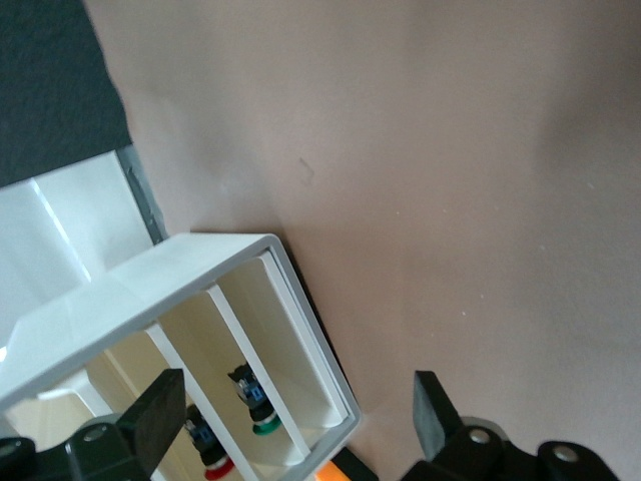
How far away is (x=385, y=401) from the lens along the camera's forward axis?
43.6 cm

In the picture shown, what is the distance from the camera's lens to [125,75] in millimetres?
576

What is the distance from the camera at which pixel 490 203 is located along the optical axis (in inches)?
8.58

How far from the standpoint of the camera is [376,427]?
489 mm

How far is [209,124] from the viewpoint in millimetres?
441

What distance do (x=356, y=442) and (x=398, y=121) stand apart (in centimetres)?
49.9

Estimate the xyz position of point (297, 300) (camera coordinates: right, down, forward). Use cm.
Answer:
(-2.9, 6.3, 44.3)

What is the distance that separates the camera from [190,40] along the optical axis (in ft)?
1.263

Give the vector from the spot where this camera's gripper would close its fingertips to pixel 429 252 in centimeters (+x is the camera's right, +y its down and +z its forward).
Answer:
(8.4, -5.7, 10.8)

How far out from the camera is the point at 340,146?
11.45 inches

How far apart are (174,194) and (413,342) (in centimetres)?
50.9

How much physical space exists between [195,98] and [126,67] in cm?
20.6

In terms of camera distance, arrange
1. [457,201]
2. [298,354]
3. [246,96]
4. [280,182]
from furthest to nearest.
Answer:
[298,354] → [280,182] → [246,96] → [457,201]

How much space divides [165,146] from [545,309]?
0.554 meters

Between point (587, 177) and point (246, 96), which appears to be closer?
point (587, 177)

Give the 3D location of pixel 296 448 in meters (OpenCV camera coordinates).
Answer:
(-0.032, 0.243, 0.460)

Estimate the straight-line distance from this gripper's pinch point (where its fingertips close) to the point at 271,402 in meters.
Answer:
0.290

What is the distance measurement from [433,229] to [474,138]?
7.1 cm

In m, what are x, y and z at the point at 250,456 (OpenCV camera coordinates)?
(-0.087, 0.252, 0.459)

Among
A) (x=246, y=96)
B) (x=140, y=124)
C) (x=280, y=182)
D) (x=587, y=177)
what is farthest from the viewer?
(x=140, y=124)

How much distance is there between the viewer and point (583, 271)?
195 mm

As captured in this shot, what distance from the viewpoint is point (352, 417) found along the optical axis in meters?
0.505

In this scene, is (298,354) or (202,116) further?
(298,354)

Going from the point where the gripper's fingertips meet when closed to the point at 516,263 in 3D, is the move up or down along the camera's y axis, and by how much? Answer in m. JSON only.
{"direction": "up", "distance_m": 0.052}

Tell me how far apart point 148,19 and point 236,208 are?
9.16 inches

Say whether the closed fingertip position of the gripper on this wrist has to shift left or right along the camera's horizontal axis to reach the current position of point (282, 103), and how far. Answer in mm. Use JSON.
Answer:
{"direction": "left", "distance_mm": 23}

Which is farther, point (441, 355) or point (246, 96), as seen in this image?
point (246, 96)
